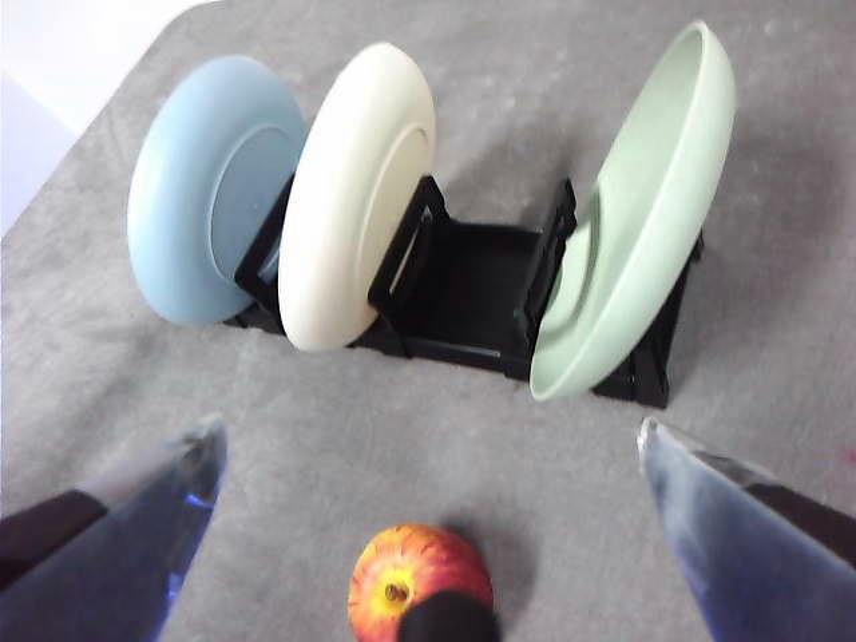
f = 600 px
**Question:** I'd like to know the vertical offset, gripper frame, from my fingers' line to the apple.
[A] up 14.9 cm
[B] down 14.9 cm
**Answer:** B

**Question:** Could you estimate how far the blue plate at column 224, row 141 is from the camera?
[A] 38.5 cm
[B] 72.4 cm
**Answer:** A

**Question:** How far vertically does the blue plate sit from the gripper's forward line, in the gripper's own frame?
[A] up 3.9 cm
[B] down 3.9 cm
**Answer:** A

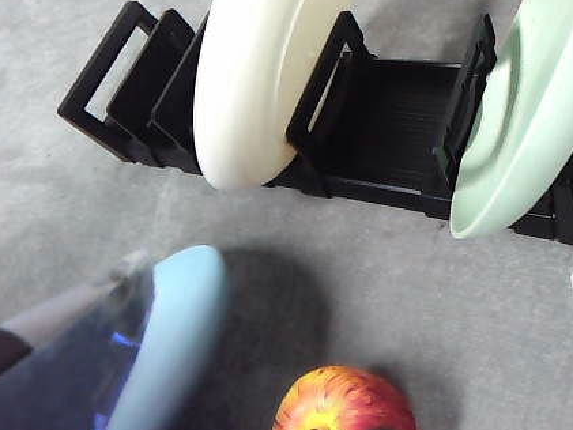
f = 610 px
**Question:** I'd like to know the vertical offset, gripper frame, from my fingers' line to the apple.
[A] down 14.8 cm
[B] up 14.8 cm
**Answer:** A

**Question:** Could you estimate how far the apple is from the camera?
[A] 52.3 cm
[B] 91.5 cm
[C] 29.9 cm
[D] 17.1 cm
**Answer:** C

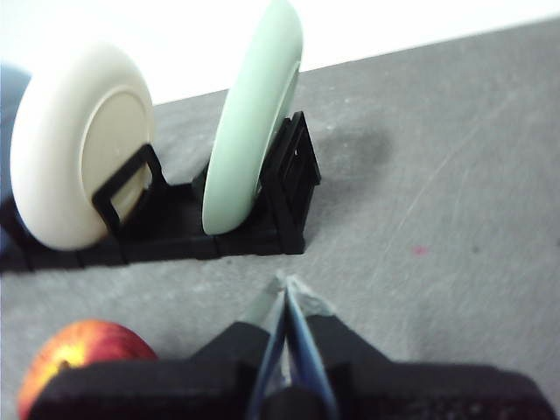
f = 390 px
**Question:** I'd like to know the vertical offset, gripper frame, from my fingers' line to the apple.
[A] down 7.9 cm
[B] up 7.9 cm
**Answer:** A

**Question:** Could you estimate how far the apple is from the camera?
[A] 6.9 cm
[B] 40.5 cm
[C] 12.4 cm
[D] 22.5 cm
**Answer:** D

